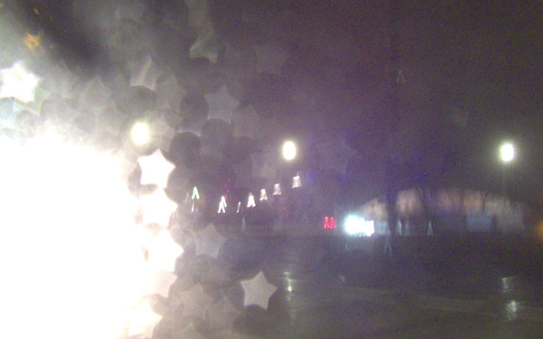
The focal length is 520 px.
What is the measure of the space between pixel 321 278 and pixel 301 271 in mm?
1544

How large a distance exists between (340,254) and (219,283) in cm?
744

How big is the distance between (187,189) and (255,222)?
1258 centimetres

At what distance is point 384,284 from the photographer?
11142 mm

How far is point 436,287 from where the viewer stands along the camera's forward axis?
10.8 meters

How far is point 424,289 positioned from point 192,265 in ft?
21.8

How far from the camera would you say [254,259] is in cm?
1728

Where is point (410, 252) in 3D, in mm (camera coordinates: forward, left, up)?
(19350, -4819, -2908)

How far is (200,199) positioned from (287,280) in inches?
2304

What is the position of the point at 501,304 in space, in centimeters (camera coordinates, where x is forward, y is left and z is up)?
(914, -370, -218)

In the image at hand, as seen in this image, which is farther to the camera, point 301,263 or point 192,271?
point 301,263

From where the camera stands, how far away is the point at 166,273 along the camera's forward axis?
12.5 metres

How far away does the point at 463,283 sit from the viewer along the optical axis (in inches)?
457

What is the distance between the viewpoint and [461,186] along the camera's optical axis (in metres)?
82.7

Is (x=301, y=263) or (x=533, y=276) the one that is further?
(x=301, y=263)

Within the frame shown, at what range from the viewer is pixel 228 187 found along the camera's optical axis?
229 ft

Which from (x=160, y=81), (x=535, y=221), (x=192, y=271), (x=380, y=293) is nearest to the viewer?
(x=160, y=81)

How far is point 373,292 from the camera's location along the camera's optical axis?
33.1 ft

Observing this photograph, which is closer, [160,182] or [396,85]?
[396,85]

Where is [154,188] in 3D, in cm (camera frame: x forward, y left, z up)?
(4450, 1027, -162)

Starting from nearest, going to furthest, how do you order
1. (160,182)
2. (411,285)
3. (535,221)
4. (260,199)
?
(411,285) → (160,182) → (260,199) → (535,221)

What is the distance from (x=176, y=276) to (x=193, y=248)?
1089 cm

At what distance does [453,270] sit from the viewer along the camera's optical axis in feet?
47.1
